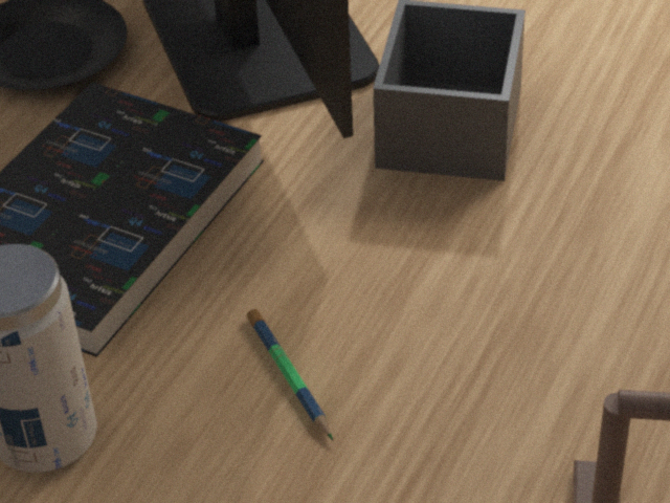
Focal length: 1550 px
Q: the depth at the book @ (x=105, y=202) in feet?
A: approx. 4.0 feet
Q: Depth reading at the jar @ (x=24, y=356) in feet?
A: approx. 3.2 feet
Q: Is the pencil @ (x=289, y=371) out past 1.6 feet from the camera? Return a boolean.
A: true
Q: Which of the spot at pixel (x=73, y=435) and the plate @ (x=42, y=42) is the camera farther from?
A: the plate @ (x=42, y=42)
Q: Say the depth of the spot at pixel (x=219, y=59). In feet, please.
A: approx. 4.5 feet
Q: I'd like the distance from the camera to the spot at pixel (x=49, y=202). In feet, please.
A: approx. 4.0 feet
